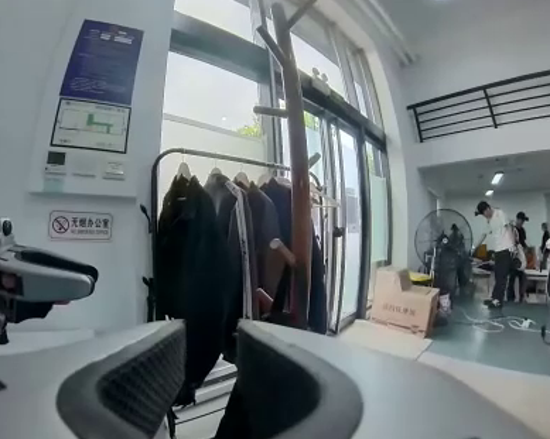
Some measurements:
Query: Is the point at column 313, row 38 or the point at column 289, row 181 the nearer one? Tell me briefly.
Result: The point at column 289, row 181 is nearer the lens.
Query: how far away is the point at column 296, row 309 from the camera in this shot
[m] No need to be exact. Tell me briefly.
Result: 0.36 m, roughly.
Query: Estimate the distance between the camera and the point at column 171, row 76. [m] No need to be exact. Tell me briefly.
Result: I'd say 1.13 m.
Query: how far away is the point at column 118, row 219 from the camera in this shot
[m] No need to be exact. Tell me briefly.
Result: It's roughly 0.66 m from the lens.
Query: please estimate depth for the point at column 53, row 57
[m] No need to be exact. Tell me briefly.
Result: That's 0.42 m.
